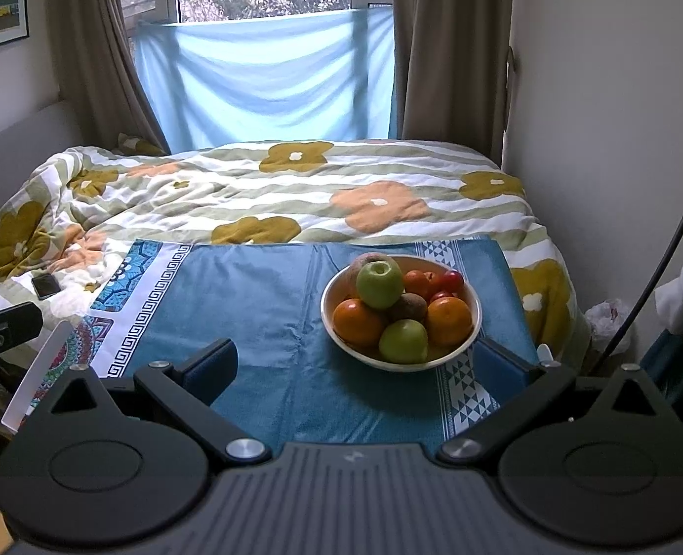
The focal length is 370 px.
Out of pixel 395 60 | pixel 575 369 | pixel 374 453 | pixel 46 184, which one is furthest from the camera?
pixel 395 60

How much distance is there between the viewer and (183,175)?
1.293 m

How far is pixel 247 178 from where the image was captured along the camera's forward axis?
1294 mm

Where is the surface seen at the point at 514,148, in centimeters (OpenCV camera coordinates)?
(75.4, -55.6, 140.9)

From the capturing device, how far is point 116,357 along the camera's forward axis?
43.2cm

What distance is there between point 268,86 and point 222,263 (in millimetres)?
1361

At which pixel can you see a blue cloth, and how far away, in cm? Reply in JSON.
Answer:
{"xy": [268, 307], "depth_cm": 50.9}

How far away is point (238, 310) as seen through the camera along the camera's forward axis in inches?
19.98

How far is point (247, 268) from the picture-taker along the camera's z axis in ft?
1.903

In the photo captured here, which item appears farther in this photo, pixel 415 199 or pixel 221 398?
pixel 415 199

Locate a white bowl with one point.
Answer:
(473,332)

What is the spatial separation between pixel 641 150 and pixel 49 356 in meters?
1.274

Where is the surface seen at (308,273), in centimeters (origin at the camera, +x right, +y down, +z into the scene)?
(-5.1, -0.6, 56.5)

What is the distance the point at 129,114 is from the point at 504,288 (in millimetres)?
1939

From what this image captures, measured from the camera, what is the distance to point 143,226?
1080mm

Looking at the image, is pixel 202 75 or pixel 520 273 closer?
pixel 520 273

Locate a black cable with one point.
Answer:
[664, 258]

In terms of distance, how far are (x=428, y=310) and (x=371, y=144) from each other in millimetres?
1132

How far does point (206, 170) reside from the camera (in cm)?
134.0

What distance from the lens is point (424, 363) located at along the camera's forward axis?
1.324ft
